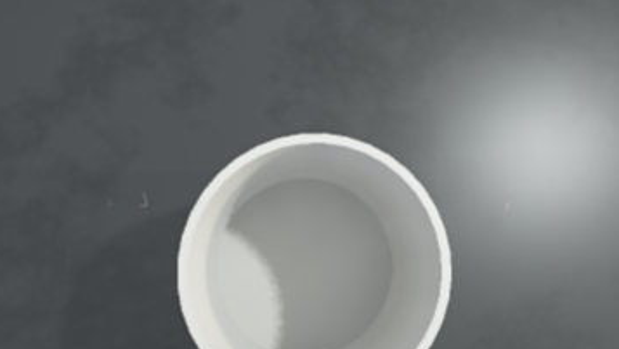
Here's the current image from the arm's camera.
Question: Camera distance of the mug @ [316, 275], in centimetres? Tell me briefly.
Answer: The estimated depth of the mug @ [316, 275] from the camera is 28.4 centimetres.

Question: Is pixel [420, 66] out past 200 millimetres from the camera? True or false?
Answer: True

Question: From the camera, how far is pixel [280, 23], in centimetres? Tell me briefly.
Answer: Pixel [280, 23] is at a depth of 30.6 centimetres.

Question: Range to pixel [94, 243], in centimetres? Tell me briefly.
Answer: In camera coordinates, pixel [94, 243] has a depth of 28.5 centimetres.

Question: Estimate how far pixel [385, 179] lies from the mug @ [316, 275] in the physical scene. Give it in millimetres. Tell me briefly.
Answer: The mug @ [316, 275] and pixel [385, 179] are 82 millimetres apart.

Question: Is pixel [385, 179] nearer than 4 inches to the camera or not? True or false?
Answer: False

